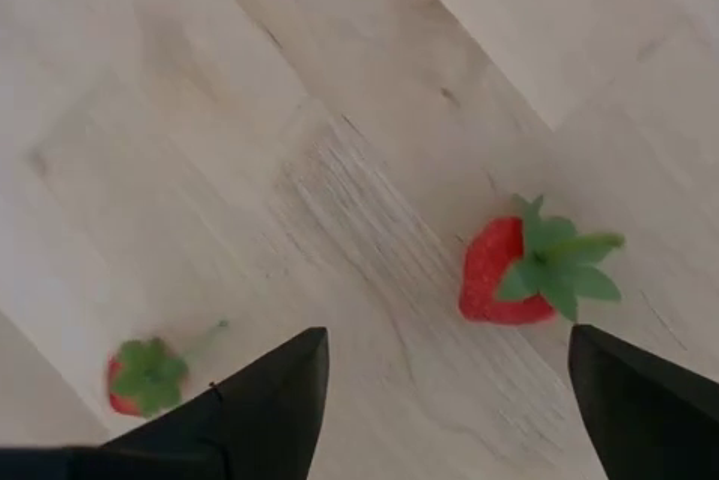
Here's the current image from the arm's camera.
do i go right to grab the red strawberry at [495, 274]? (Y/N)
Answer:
Y
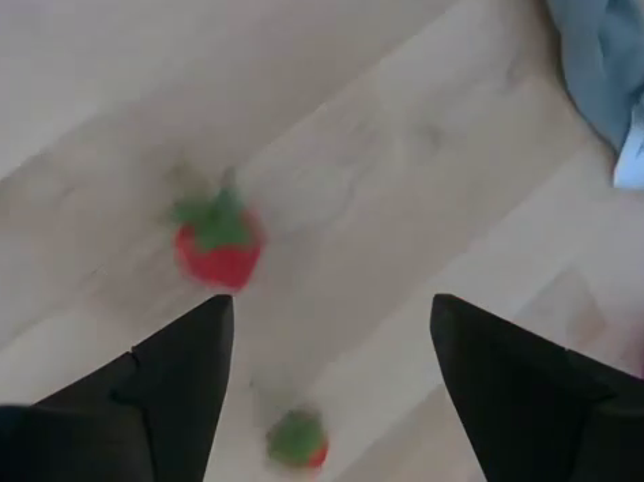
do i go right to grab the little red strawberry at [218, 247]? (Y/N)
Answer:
N
